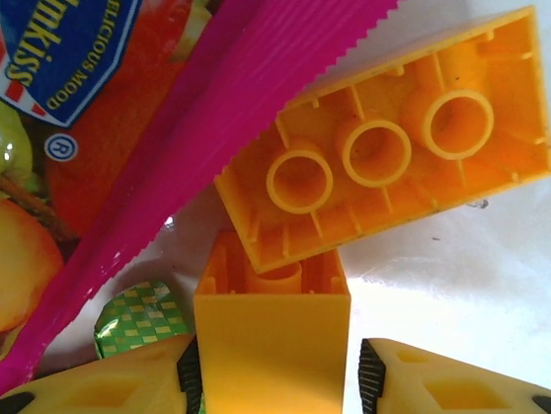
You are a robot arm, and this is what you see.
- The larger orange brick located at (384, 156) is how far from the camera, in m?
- That's 0.079 m.
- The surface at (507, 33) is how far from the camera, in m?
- That's 0.070 m.
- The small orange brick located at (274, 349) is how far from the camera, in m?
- That's 0.080 m.
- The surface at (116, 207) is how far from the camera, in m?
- That's 0.076 m.
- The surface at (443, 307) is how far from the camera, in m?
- That's 0.114 m.
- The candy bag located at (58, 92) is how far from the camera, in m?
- That's 0.063 m.
